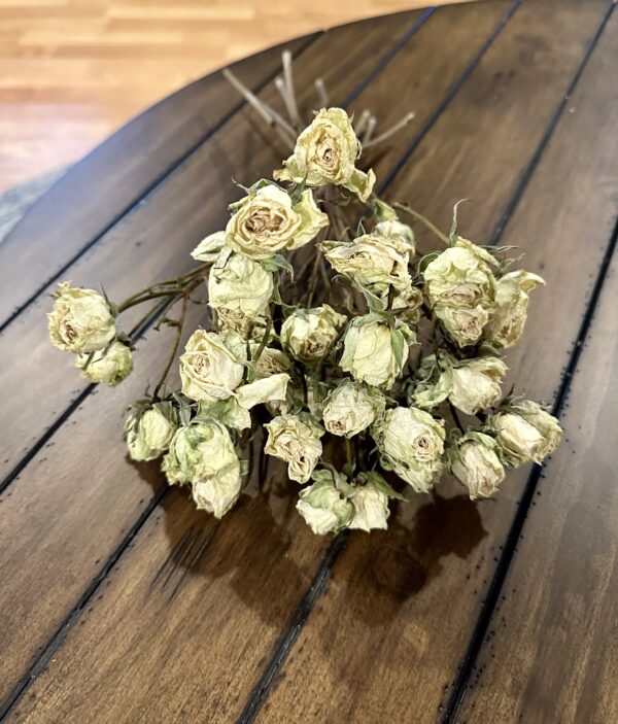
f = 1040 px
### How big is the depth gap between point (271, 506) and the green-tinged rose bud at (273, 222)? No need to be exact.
Roughly 0.12 meters

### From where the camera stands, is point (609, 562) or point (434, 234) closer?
Point (609, 562)

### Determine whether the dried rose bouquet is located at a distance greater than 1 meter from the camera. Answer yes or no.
No

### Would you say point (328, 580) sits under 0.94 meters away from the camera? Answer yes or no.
Yes

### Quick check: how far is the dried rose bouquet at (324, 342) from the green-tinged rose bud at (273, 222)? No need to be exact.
Roughly 0.08 meters

